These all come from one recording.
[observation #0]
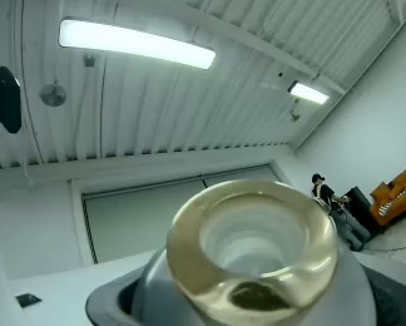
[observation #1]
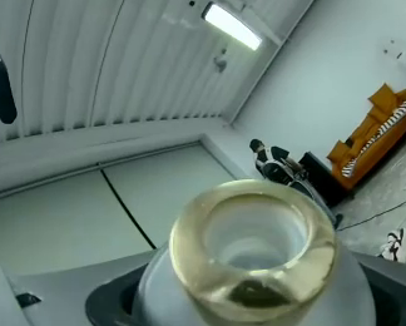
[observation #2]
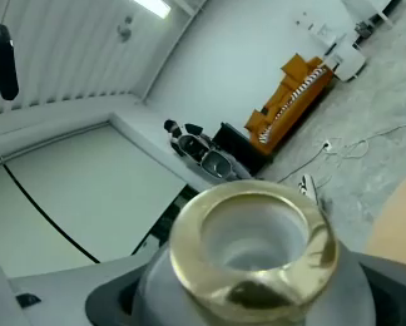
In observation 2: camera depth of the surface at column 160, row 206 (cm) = 244
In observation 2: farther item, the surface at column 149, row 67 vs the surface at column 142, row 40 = surface at column 149, row 67
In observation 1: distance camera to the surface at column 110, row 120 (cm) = 230
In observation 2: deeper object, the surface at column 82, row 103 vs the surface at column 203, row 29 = surface at column 203, row 29
